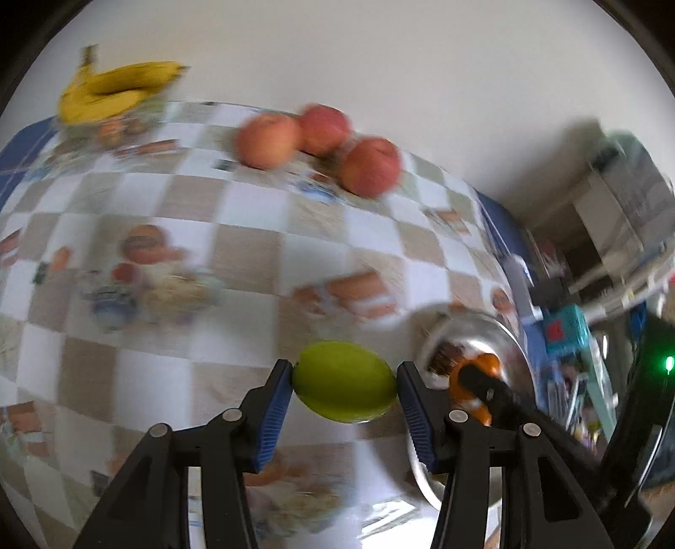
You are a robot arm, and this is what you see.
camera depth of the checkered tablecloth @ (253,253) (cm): 21
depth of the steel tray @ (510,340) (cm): 28
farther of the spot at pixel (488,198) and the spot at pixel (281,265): spot at pixel (488,198)
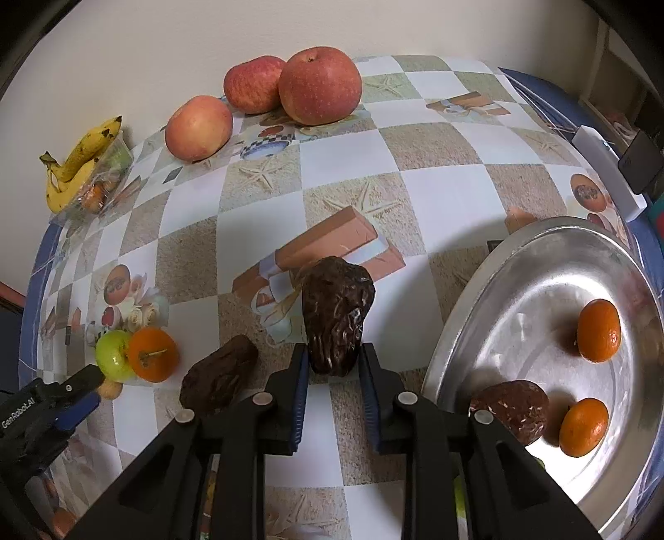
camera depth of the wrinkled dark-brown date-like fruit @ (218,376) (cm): 11
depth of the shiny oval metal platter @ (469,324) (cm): 10
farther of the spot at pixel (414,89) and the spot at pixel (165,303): spot at pixel (414,89)
